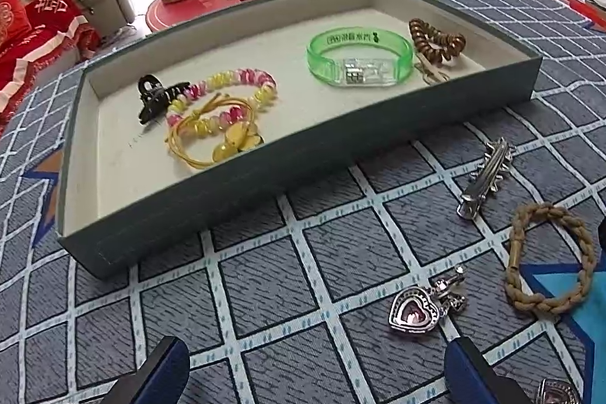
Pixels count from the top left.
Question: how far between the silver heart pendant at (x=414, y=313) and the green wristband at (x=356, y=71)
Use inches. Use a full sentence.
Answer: The real-world distance between the silver heart pendant at (x=414, y=313) and the green wristband at (x=356, y=71) is approximately 6.1 inches.

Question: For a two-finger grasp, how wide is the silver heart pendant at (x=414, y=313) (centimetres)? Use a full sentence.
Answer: To grasp the silver heart pendant at (x=414, y=313), the gripper must open about 1.9 centimetres.

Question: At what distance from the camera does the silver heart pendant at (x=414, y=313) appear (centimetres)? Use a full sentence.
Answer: The silver heart pendant at (x=414, y=313) sits 12.7 centimetres from the camera.

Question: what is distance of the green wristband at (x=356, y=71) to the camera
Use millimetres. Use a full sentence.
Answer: Looking through the camera, the green wristband at (x=356, y=71) is about 206 millimetres away.

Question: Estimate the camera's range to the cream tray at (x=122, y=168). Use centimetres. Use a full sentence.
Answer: The cream tray at (x=122, y=168) has a depth from the camera of 19.6 centimetres.

